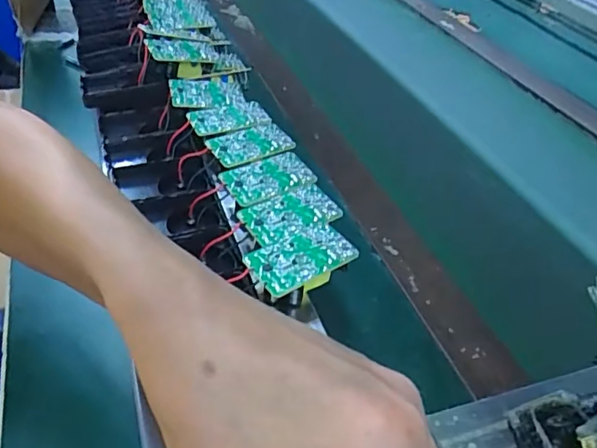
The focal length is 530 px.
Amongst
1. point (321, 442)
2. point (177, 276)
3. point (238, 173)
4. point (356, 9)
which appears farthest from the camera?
point (356, 9)

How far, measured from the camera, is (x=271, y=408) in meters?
0.169

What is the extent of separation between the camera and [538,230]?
58.6 cm

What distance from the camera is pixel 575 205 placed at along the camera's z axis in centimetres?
62.8

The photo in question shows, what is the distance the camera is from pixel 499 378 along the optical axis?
0.373 metres

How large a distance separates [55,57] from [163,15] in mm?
251

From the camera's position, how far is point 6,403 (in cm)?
33.8

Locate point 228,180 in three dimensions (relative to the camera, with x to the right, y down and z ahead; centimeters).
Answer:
(-5.0, -3.1, 37.6)

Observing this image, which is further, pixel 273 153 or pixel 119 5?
pixel 119 5

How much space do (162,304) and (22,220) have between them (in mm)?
111

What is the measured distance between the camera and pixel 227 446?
169 millimetres

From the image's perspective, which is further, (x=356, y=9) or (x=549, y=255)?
(x=356, y=9)

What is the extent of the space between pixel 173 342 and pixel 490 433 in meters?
0.237

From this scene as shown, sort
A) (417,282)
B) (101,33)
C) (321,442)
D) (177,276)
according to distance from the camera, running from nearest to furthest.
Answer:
1. (321,442)
2. (177,276)
3. (417,282)
4. (101,33)

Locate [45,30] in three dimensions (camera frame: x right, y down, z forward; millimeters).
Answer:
(-357, -274, 737)

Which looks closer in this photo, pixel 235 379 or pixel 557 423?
pixel 235 379

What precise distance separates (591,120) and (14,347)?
0.664m

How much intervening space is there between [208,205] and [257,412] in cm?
22.5

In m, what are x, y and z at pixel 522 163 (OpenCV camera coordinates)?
(0.290, -0.079, 0.684)

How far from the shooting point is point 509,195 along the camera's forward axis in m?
0.592

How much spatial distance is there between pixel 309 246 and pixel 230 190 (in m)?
0.081

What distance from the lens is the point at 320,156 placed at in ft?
1.926

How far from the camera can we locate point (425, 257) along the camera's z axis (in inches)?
17.79
